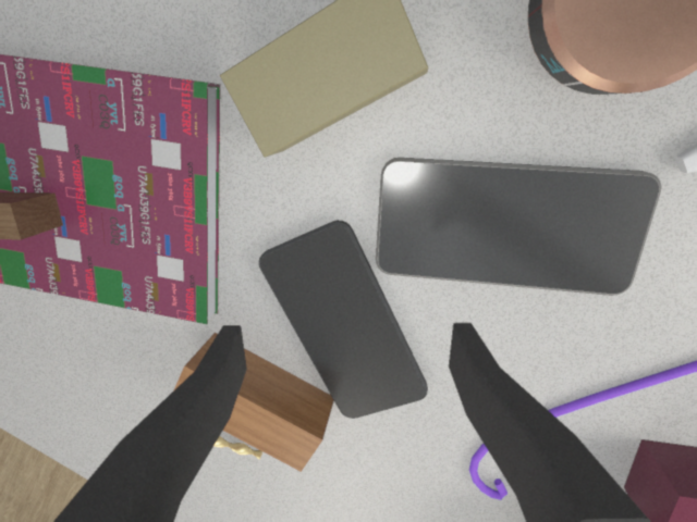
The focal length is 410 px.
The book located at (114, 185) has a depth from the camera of 26.2cm.
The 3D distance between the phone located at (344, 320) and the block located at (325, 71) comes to 15.5cm.
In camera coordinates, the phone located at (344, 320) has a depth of 28.0cm.
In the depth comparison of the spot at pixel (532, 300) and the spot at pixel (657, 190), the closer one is the spot at pixel (657, 190).
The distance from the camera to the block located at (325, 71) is 20.2cm.
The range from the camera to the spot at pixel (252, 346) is 31.0cm.
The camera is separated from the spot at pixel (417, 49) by 19.2cm.
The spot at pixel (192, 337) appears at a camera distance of 31.6cm.
